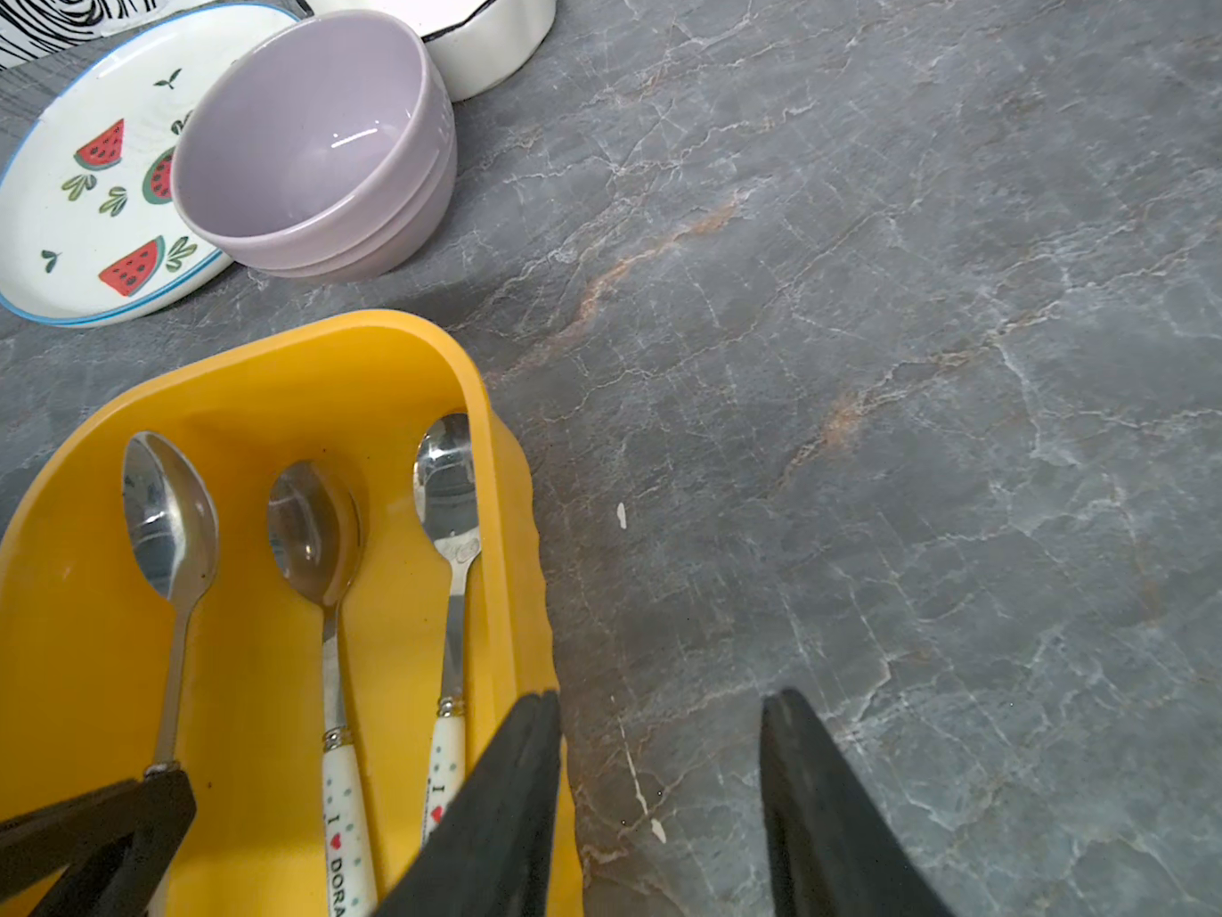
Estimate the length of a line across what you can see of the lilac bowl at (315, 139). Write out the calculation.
Physical span ≈ 11.4 cm
Edge pixels: (182, 216), (439, 76)
Apparent span = √((439 - 182)² + (216 - 76)²) = 293 px
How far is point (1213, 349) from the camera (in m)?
0.199
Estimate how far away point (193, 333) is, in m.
0.299
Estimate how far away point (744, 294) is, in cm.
24.3
